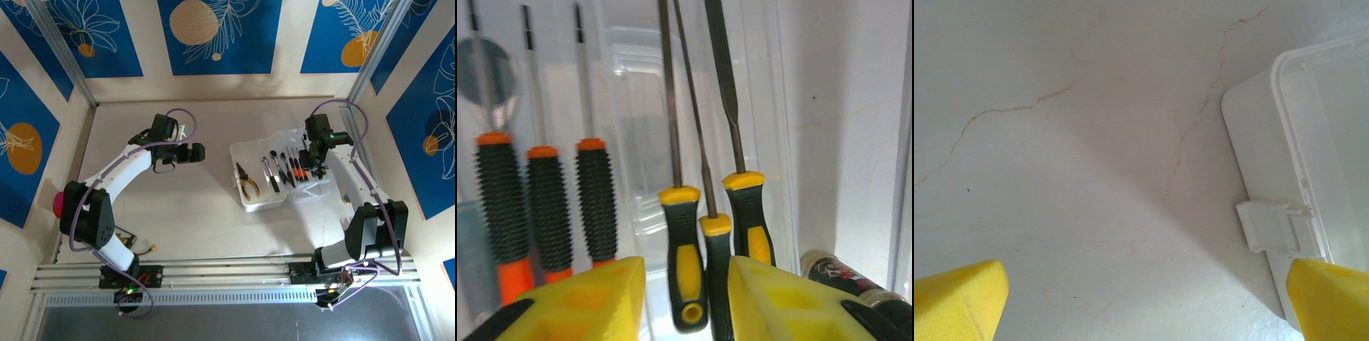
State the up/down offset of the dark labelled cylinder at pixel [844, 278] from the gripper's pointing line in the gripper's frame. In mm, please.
97mm down
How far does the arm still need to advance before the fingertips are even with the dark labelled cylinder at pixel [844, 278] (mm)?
84mm
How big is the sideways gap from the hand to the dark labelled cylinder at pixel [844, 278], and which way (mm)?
122mm right
